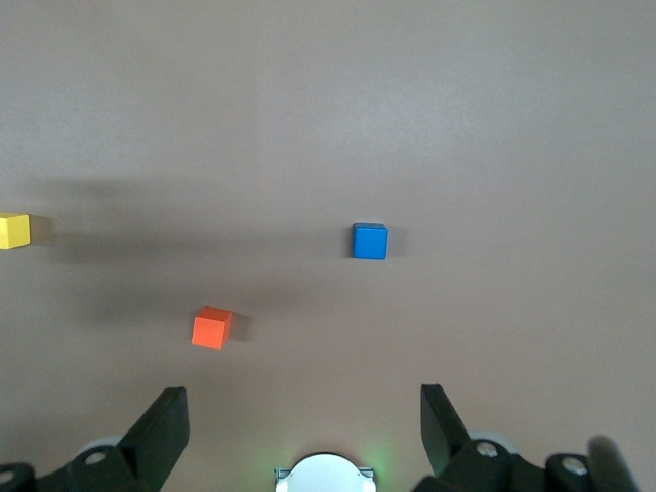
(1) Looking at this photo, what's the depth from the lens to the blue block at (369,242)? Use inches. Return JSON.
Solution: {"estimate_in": 24.0}
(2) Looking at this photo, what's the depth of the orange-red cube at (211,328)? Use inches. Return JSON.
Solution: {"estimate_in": 25.2}
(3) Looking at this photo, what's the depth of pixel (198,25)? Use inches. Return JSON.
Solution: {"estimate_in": 23.4}
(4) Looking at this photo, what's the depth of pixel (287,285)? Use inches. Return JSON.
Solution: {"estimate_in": 26.6}
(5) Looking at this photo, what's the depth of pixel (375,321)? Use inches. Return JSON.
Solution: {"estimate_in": 27.0}
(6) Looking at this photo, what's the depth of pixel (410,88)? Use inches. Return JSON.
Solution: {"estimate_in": 24.0}
